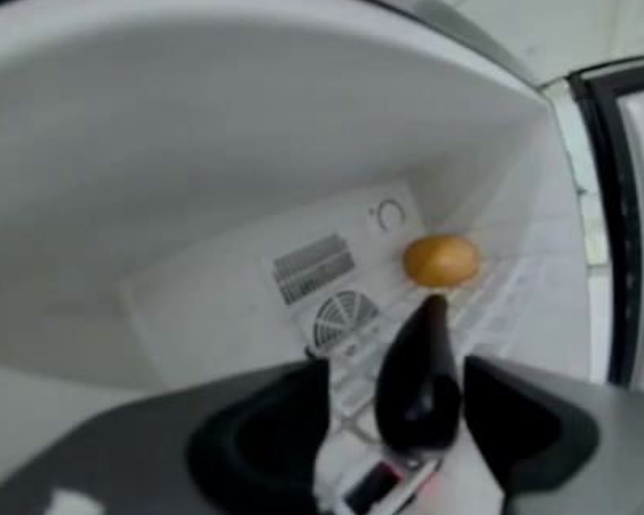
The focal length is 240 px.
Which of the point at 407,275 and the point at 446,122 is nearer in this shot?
the point at 446,122

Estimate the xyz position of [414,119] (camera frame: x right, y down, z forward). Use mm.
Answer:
(39, -64, 95)

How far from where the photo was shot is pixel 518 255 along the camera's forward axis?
0.215 metres

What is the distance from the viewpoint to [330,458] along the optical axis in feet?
0.800

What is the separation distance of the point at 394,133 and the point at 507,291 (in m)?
0.177

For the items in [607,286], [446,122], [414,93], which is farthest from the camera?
[607,286]

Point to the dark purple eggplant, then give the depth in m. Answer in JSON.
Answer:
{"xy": [420, 377], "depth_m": 0.092}

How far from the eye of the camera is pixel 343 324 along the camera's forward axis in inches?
9.85

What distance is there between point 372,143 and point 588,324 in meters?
0.310

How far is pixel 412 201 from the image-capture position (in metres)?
0.313

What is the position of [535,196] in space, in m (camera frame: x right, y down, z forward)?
(0.210, -0.061, 0.174)

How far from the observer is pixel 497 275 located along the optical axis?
8.31 inches

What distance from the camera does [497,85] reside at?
0.233 feet

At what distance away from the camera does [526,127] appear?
0.507 ft

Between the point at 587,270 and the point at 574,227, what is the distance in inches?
2.05

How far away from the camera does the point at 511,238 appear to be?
0.214 meters

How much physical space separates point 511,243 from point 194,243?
12.53 inches

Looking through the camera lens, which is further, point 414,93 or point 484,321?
point 484,321
